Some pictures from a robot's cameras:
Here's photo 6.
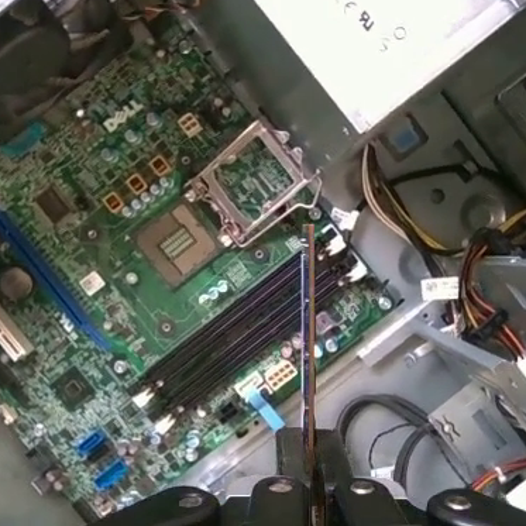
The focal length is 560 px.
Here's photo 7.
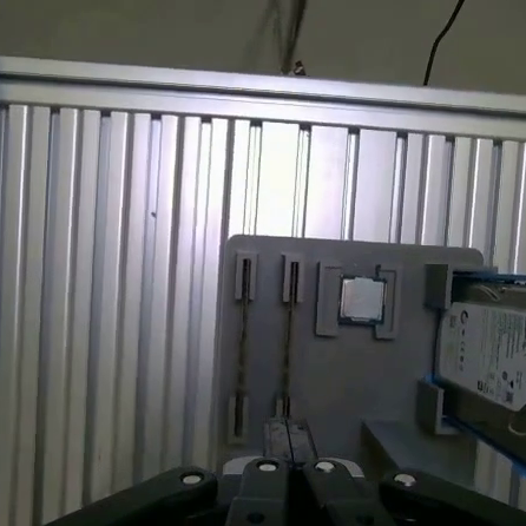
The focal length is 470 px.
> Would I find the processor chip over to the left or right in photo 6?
Left
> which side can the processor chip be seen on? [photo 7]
Right
